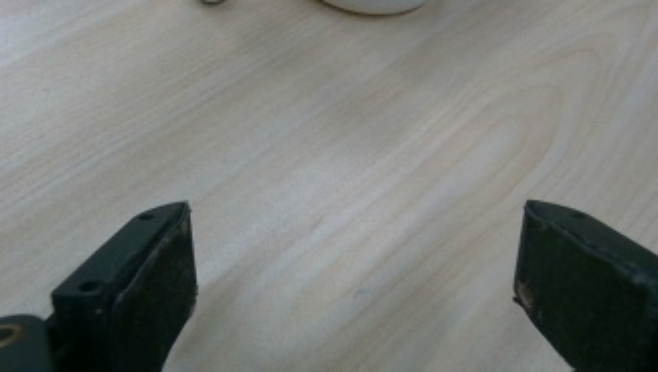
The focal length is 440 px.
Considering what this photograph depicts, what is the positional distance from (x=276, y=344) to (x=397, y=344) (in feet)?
0.103

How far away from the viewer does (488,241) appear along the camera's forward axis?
131 mm

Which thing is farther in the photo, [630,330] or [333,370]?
[333,370]

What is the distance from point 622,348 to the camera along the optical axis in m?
0.064

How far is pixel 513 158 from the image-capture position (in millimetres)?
147

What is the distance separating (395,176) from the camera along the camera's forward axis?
0.455 ft

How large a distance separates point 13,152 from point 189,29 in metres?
0.071

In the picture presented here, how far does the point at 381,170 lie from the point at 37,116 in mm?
109

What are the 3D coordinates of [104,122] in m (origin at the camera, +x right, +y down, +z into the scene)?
(-0.071, -0.020, 0.137)

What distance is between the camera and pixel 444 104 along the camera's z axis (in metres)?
0.156

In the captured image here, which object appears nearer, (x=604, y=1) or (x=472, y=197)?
(x=472, y=197)

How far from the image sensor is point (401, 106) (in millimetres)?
153

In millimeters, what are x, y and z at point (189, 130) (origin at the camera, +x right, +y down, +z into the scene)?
(-44, -18, 139)

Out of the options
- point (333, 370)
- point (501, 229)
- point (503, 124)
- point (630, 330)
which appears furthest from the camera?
point (503, 124)

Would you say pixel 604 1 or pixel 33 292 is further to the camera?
pixel 604 1

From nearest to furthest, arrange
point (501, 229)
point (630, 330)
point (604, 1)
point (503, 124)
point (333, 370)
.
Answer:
point (630, 330), point (333, 370), point (501, 229), point (503, 124), point (604, 1)

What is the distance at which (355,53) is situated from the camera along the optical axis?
16.3 cm

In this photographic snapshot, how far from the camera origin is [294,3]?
17.2cm

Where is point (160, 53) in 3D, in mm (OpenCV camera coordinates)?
(-59, -46, 153)

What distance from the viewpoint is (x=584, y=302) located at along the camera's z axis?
0.071 m

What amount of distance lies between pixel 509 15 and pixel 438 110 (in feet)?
0.212

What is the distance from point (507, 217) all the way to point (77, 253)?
124mm
